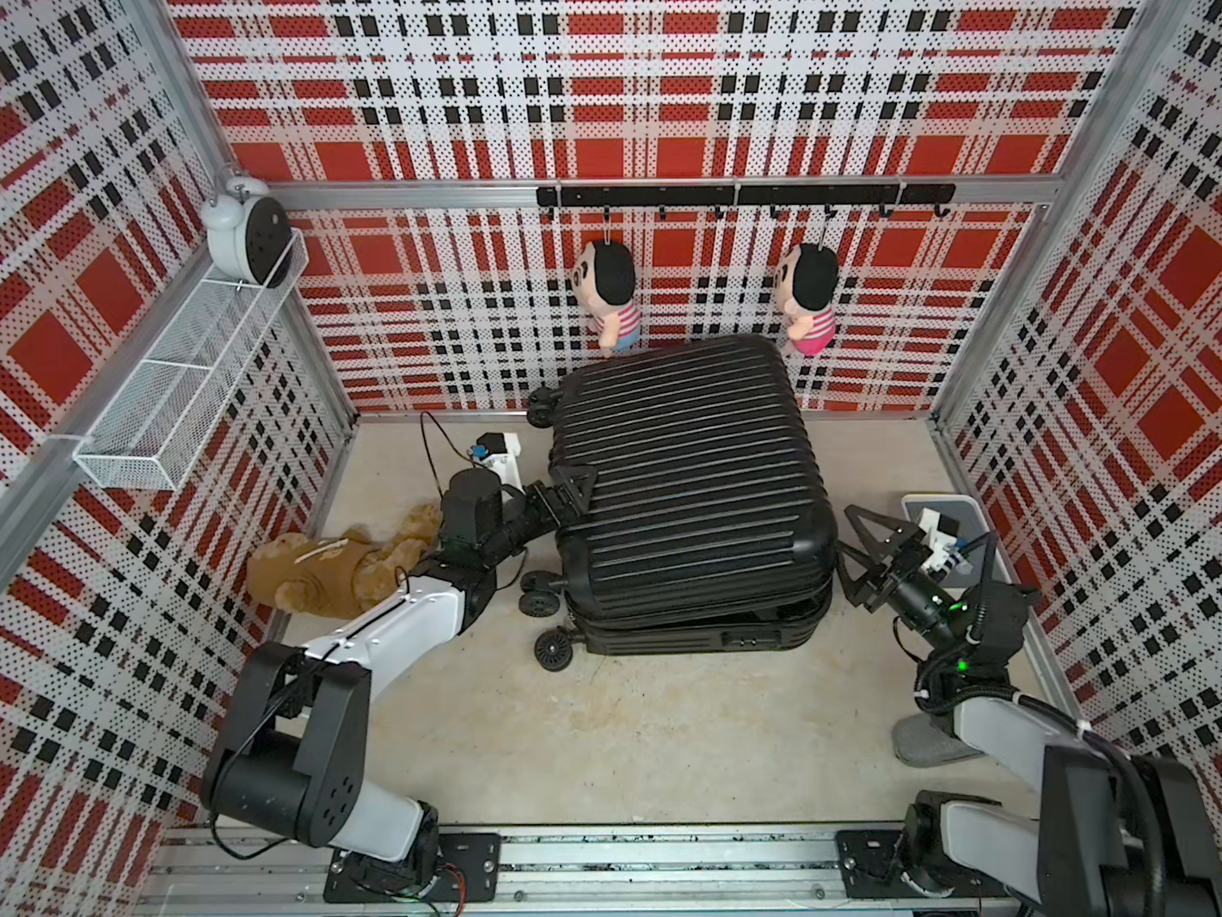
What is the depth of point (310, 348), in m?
1.11
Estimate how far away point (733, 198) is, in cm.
90.6
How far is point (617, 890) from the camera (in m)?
0.74
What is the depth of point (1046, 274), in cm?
98.9
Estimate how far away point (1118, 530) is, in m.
0.85
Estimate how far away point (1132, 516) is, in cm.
82.7
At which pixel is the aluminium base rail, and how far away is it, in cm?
(540, 901), 73.9 cm
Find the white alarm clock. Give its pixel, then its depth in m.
(250, 236), 0.803 m
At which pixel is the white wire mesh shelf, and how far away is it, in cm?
(156, 427), 70.4 cm
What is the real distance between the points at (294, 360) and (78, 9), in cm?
52.7
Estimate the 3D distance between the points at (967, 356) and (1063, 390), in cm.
21.8
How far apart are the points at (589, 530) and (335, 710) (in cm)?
39.7
